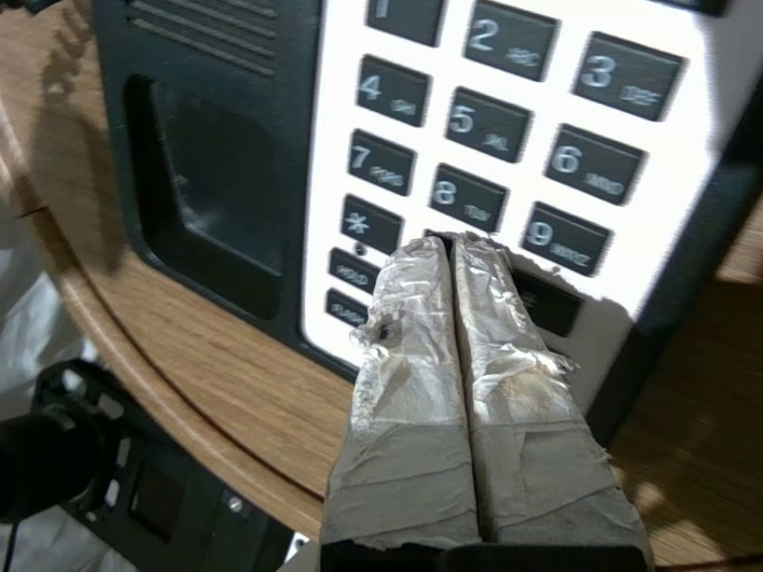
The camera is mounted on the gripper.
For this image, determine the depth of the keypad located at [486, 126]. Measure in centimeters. 10.0 cm.
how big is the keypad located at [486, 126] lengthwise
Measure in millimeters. 13 mm.
